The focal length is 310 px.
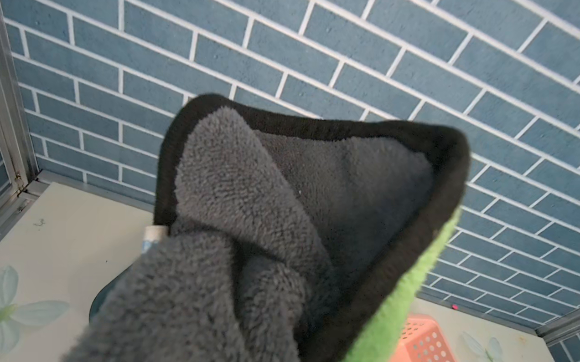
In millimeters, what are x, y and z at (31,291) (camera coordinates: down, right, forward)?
(140, -350, 385)

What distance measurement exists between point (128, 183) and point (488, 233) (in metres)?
0.657

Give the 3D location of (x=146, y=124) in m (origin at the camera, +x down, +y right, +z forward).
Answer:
(-0.075, -0.213, 0.453)

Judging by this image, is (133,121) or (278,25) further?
(133,121)

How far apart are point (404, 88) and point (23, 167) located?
1.913 ft

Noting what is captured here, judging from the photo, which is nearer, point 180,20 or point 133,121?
point 180,20

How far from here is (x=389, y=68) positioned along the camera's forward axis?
0.403 metres

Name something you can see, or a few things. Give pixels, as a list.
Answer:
- cloth (251, 284)

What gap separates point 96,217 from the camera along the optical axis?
501mm

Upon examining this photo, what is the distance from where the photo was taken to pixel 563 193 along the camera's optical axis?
0.514 meters

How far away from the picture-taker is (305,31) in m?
0.372

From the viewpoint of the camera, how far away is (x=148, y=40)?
0.378m

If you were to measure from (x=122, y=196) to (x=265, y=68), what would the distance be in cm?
34.7

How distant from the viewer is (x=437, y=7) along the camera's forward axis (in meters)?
0.364

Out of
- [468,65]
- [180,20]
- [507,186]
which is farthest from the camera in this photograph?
[507,186]

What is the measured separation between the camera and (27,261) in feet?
1.351

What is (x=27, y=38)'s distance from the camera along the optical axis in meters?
0.391

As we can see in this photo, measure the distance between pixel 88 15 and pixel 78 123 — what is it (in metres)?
0.158
